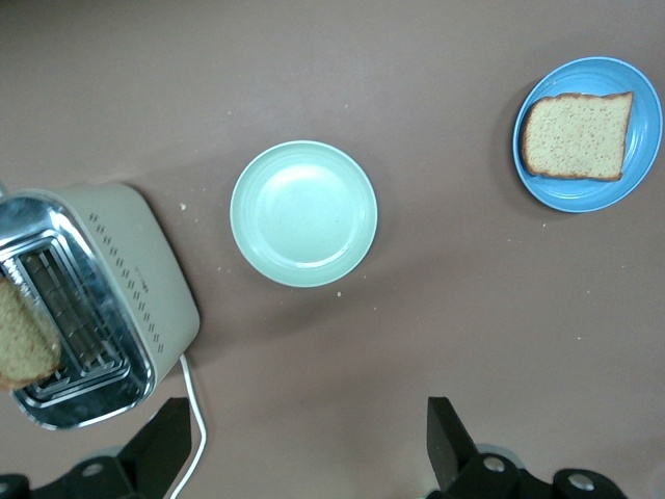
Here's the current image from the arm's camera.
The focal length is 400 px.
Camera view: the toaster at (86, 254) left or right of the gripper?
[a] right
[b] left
[b] left
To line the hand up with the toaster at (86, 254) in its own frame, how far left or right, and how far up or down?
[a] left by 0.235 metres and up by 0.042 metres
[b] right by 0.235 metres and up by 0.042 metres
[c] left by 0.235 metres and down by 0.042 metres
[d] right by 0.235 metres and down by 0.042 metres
[a] left by 0.235 metres and up by 0.042 metres
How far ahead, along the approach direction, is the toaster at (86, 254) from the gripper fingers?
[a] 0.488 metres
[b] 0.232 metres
[b] 0.232 metres
